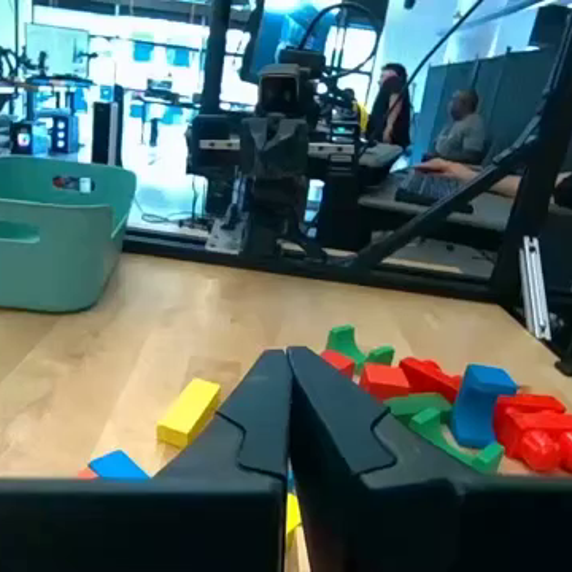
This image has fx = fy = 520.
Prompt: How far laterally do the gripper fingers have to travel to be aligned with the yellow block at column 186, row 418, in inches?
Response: I'd say 1.8 inches left.

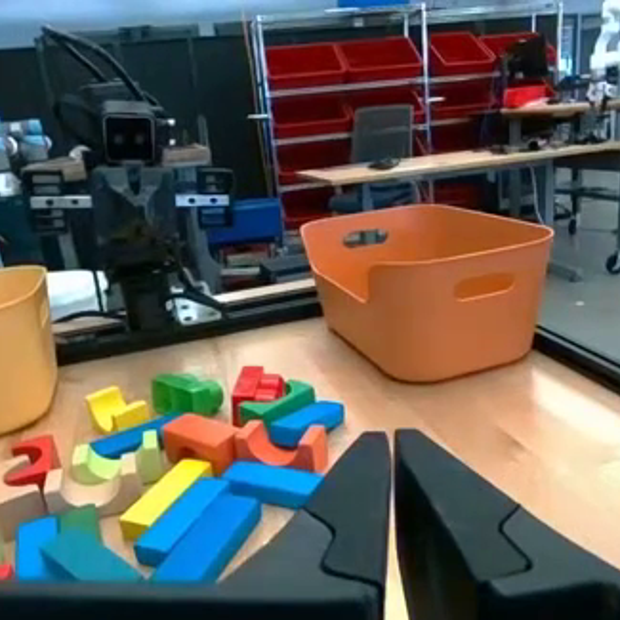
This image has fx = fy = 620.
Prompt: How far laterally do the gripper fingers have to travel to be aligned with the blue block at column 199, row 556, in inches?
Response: I'd say 3.3 inches left.

